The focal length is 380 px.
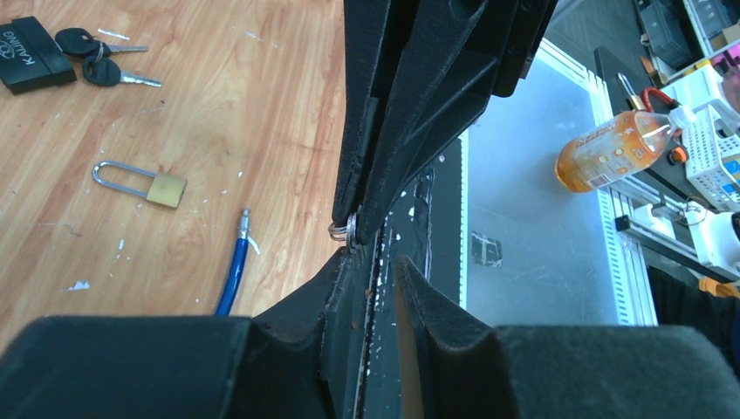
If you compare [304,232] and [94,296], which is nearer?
[94,296]

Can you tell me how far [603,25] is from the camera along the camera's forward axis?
11.868ft

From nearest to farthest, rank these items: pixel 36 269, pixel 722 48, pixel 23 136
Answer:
pixel 36 269
pixel 23 136
pixel 722 48

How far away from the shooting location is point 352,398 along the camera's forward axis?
37.9 cm

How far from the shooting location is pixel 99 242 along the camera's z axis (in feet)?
1.023

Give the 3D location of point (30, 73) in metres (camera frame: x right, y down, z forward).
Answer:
(-0.287, -0.116, 0.310)

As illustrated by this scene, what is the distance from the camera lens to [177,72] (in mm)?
397

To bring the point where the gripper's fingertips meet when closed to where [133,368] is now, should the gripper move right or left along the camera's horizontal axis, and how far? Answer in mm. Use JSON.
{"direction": "left", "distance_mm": 20}

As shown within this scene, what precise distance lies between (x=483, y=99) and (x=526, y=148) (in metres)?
0.570

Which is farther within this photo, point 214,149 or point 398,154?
point 214,149

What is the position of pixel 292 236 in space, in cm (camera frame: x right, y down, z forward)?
(-8.9, 2.4, 39.9)

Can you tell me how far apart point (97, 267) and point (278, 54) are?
0.314 m

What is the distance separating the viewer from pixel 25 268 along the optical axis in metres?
0.283

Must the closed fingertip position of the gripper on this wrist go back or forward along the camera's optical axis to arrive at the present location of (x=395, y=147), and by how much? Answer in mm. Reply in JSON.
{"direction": "back", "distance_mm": 34}

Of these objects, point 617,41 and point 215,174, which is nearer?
point 215,174

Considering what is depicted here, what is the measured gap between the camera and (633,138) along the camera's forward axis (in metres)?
0.573

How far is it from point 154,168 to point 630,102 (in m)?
1.164

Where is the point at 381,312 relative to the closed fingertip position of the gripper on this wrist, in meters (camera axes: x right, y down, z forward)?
(0.006, 0.092, 0.271)

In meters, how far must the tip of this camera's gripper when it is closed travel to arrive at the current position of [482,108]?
0.075

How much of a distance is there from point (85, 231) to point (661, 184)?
117.4 cm

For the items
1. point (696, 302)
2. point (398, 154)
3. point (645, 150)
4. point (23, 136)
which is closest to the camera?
point (398, 154)

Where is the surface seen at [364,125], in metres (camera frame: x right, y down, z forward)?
(-0.004, -0.027, 0.116)

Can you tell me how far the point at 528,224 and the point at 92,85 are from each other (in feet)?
1.914

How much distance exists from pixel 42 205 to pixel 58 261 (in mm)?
49

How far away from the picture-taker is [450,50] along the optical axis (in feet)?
0.326

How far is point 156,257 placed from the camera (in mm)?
328

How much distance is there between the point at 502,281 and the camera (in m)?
0.526
